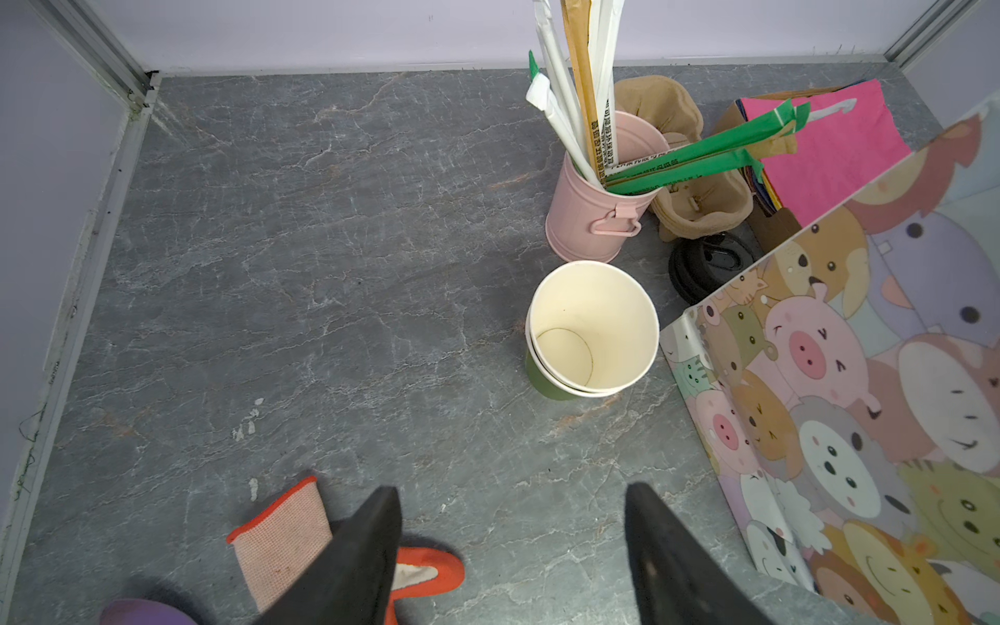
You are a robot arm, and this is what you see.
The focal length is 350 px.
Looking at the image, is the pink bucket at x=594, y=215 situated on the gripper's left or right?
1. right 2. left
1
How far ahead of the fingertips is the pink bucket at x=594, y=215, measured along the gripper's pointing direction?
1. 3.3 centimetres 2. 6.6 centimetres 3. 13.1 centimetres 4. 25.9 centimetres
4
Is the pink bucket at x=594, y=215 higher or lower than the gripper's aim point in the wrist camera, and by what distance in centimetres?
1.4 centimetres up
